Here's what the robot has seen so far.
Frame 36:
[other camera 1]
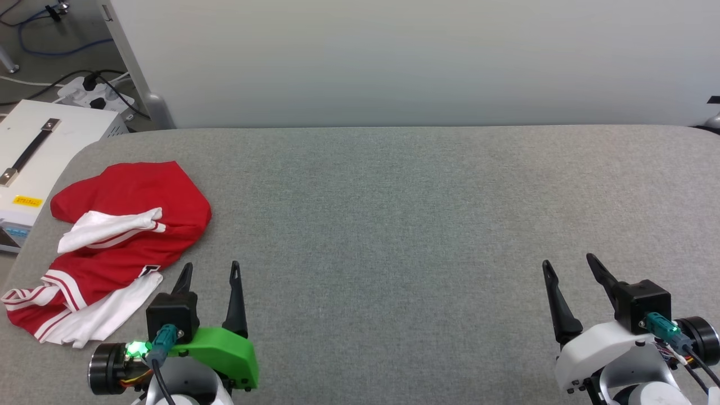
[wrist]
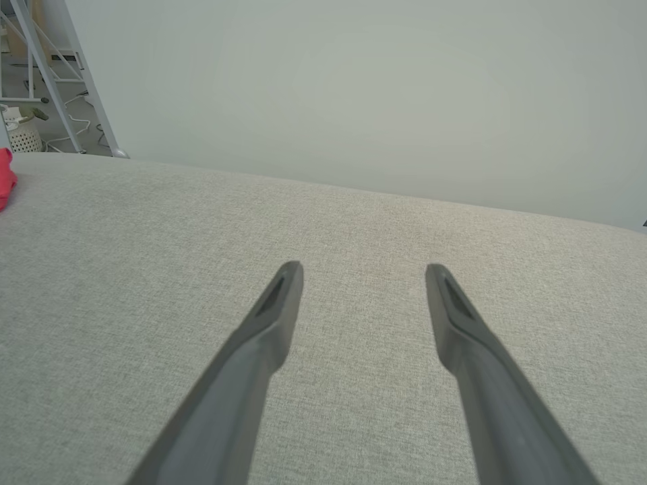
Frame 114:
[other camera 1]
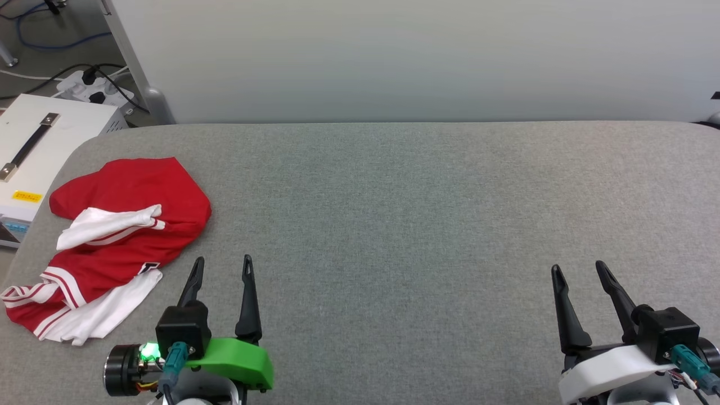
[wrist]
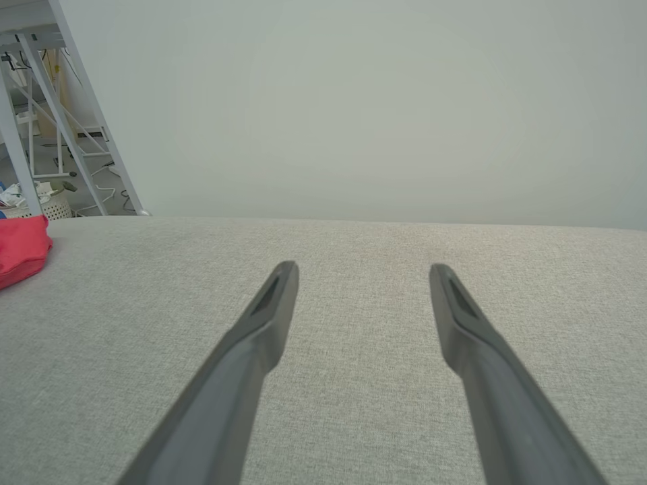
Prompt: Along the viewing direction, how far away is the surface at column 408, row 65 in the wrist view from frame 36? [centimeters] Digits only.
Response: 51.4

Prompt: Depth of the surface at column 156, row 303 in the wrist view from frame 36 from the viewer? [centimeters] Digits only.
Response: 28.1

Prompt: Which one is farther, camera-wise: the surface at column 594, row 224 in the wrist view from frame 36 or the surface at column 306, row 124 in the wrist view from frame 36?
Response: surface at column 306, row 124 in the wrist view from frame 36

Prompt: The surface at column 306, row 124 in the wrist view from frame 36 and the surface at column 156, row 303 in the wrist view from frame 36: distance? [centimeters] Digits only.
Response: 45.8

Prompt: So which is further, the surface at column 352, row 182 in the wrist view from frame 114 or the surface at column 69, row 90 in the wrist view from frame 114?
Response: surface at column 69, row 90 in the wrist view from frame 114

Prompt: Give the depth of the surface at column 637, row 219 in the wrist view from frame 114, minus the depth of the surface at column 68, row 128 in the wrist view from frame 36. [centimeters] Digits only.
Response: -80.5

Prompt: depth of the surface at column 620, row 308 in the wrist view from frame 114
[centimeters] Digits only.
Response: 27.1

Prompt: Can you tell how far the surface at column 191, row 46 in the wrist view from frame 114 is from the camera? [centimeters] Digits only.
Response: 61.7

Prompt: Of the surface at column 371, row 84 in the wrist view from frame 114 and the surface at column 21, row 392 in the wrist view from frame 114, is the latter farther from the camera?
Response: No

